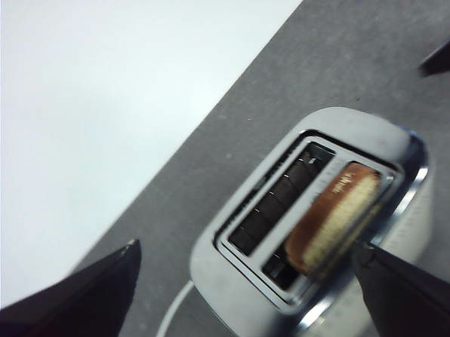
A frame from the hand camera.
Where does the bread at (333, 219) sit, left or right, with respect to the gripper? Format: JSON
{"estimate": "right"}
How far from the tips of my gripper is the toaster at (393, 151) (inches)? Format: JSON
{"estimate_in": 10}
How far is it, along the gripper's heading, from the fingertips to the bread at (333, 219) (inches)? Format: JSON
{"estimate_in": 5}
